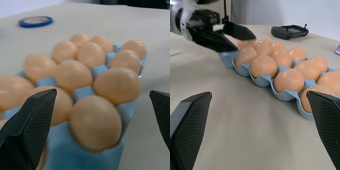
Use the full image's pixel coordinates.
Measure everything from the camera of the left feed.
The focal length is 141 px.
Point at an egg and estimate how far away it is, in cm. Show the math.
Position in the image: (95, 122)
Endpoints: (81, 99), (109, 147)
Apparent size = √((109 − 81)² + (147 − 99)²) = 56 px
Real size ≈ 4.6 cm
Distance from the camera = focal length × real size / apparent size = 141 × 4.6 / 56 = 11.6 cm
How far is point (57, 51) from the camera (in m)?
0.21
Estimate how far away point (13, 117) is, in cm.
6.5
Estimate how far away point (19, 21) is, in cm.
51.2
